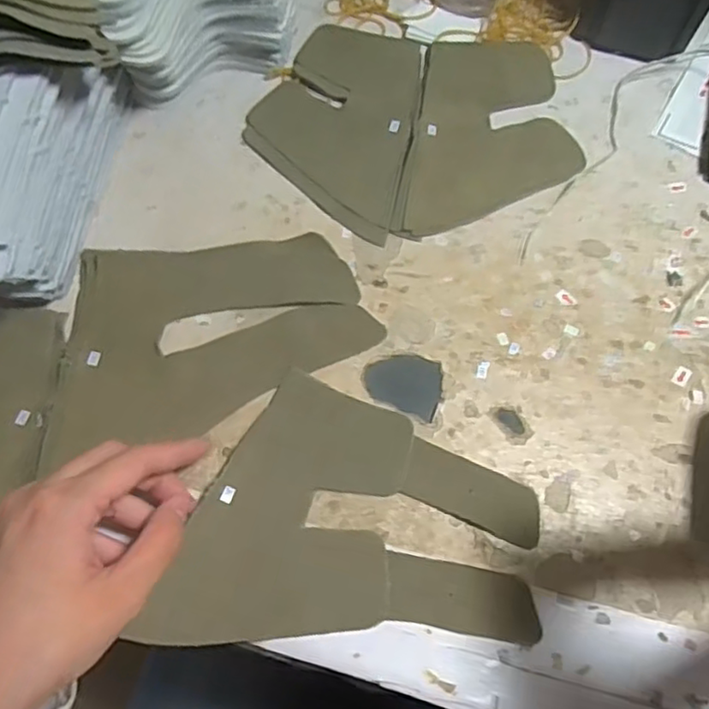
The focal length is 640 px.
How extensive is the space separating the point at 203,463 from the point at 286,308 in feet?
0.321

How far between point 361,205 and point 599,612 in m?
0.256

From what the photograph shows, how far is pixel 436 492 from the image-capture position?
0.322 meters

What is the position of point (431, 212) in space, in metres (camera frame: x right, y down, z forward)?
(0.047, -0.086, 0.389)

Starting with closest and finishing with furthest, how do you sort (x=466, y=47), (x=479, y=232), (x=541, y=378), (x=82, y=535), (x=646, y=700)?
(x=82, y=535) → (x=646, y=700) → (x=541, y=378) → (x=479, y=232) → (x=466, y=47)

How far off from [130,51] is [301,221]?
0.128m

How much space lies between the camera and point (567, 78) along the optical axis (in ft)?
1.416

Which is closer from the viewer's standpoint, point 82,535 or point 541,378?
point 82,535

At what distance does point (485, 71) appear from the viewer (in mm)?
427

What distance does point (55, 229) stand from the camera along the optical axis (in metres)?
0.340

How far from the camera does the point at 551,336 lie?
0.358 metres

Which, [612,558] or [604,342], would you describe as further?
[604,342]

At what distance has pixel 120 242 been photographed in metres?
0.383

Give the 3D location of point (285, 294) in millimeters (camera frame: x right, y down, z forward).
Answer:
(-40, -35, 370)

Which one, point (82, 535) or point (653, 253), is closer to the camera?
point (82, 535)

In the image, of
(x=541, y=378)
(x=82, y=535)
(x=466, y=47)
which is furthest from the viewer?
(x=466, y=47)

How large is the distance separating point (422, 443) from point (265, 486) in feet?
0.273

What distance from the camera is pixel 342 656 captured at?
29.5 centimetres

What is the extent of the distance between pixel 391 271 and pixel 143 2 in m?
0.195

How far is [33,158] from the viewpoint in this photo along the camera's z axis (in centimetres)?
30.3

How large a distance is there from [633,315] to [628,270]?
0.096ft

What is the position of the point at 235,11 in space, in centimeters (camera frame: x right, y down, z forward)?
(-7.2, -20.6, 38.5)

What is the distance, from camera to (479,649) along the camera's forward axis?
0.295 m
